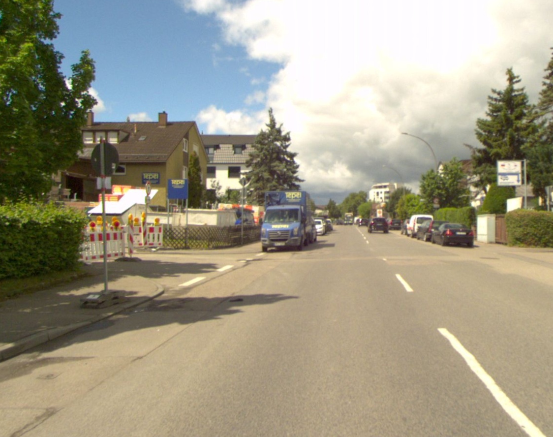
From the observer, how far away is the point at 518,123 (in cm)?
2791

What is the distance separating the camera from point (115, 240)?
1622cm

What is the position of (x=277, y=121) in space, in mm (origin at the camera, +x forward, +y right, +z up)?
(46571, 494, 9931)

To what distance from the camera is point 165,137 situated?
4335 centimetres

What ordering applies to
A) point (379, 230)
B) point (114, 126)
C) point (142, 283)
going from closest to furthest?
point (142, 283)
point (379, 230)
point (114, 126)

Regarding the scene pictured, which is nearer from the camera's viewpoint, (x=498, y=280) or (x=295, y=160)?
(x=498, y=280)

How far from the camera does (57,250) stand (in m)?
11.3

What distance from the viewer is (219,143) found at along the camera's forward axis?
57.8m

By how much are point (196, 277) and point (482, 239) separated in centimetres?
1919

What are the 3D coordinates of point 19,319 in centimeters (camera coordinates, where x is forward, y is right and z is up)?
(819, -414, -168)

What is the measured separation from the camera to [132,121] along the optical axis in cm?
4727

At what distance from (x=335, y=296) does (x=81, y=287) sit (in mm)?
6100

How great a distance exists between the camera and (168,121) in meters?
46.0

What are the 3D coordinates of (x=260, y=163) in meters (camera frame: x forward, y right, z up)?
(45.93, -1.20, 5.51)

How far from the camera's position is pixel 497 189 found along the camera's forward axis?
26.5 metres

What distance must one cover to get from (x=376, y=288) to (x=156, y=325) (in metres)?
4.85

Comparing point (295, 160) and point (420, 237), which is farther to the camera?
point (295, 160)

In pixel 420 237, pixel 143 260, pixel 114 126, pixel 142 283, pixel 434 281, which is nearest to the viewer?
pixel 434 281

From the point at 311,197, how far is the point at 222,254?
770cm

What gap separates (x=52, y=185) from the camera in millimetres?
14518

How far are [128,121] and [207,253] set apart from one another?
103 feet

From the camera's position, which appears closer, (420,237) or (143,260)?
(143,260)

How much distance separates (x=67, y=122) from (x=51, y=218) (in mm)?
3718
